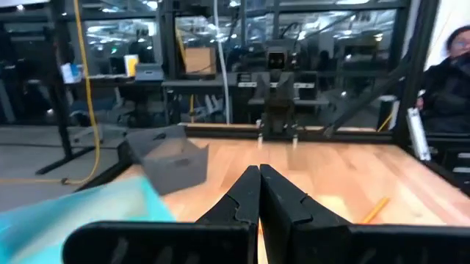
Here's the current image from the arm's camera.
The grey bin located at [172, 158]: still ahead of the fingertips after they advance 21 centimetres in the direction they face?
yes
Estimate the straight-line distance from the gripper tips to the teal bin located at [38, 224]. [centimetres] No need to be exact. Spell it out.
thirty-eight centimetres
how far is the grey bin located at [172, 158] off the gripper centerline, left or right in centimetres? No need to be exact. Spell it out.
left thirteen centimetres
